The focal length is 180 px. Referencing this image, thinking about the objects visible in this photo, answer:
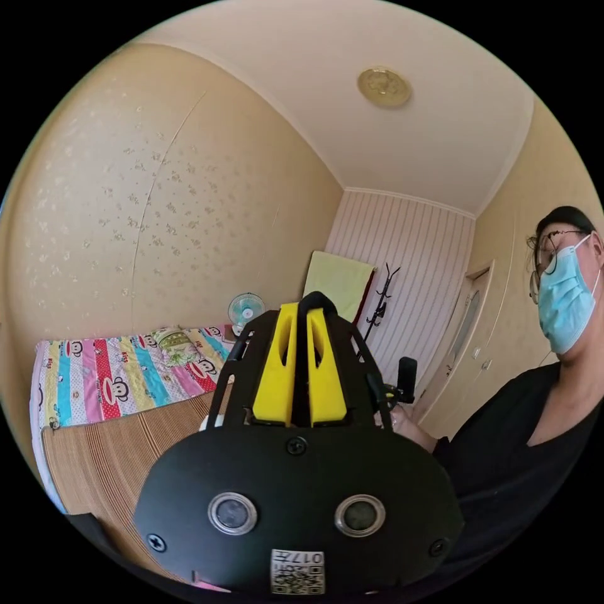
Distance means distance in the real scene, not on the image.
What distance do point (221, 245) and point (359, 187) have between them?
2.106 m

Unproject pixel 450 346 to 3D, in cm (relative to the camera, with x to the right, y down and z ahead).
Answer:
(158.3, 42.2, 152.8)

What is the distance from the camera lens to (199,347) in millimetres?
1044

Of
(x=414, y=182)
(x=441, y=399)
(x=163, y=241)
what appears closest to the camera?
(x=163, y=241)

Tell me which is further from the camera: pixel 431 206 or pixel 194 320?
pixel 431 206

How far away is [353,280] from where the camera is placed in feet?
6.426

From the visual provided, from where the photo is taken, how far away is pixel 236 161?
961 mm

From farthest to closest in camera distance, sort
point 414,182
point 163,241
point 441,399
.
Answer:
1. point 414,182
2. point 441,399
3. point 163,241

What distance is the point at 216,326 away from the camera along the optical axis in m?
1.413

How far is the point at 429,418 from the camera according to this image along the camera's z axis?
111.2cm

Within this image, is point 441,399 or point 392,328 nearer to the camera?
point 441,399

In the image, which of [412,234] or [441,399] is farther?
[412,234]

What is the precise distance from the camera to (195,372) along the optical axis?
842mm

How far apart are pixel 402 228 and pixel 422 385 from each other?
78.10 inches

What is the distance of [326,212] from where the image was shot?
2168mm

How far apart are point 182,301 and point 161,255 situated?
362mm

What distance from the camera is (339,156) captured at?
1.548 metres

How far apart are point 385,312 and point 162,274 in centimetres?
219.4

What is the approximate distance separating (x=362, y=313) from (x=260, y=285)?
1224mm

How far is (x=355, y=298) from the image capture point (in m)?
1.944

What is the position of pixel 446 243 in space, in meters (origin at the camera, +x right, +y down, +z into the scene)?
(1.718, -0.791, 1.679)

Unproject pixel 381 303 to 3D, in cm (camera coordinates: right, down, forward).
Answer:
(86.5, -4.8, 192.8)

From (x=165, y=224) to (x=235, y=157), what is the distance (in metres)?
0.691
